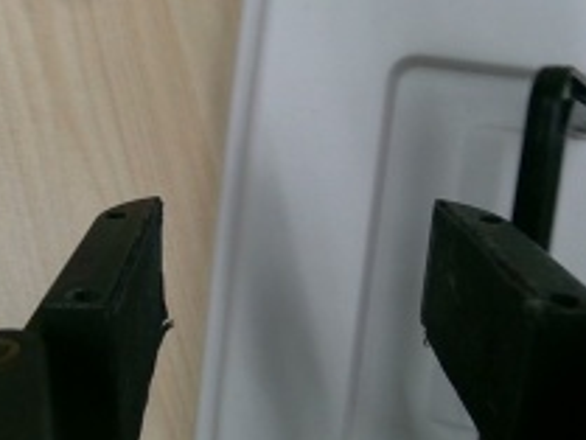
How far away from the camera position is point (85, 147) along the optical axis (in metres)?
0.172

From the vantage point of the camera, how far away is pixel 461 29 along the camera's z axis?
155mm

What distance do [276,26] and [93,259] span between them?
0.090 metres

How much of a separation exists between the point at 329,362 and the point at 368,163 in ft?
0.174

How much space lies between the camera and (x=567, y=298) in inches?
2.97

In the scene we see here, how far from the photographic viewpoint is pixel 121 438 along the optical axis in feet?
0.244

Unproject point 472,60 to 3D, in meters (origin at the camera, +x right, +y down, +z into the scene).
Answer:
(0.045, -0.040, 0.157)

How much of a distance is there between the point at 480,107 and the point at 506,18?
2.3 cm

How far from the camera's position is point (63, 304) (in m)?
0.070

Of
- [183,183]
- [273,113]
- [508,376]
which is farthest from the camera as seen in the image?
[183,183]

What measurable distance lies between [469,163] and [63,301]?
120 millimetres

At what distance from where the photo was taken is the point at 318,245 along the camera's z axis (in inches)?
6.23

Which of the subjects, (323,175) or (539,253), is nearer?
(539,253)

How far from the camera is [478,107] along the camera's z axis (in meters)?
0.160

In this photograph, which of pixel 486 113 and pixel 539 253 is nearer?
pixel 539 253

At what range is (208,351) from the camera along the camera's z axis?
0.531ft

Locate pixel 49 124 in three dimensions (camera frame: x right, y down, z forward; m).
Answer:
(-0.071, -0.028, 0.170)

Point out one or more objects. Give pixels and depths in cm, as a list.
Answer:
- thin black handle bar (542,149): 12.0 cm
